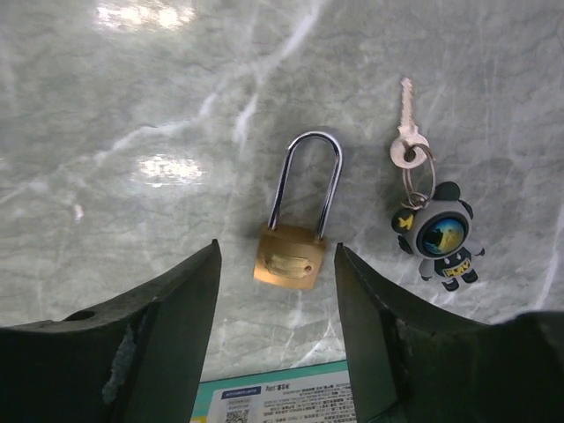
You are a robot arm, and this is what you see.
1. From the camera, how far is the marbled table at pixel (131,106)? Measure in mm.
139
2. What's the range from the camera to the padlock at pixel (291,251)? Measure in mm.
154
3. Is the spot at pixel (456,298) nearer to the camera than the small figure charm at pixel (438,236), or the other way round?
small figure charm at pixel (438,236)
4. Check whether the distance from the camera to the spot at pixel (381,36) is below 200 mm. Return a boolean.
true
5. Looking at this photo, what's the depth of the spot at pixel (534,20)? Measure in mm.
119
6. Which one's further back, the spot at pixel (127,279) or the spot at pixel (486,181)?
spot at pixel (127,279)
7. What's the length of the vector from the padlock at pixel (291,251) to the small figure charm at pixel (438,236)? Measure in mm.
61
